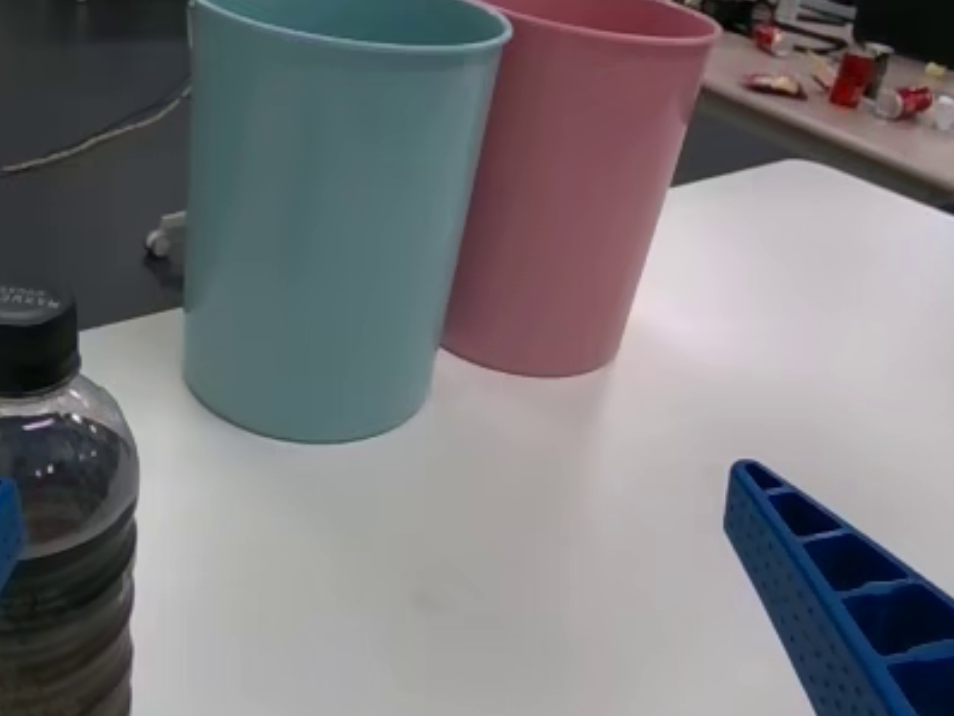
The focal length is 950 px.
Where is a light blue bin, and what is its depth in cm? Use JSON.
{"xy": [332, 159], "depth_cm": 43.1}
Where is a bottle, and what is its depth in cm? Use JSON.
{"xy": [44, 697], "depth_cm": 28.3}
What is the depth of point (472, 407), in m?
0.56
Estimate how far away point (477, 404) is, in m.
0.56
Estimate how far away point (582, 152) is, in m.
0.53
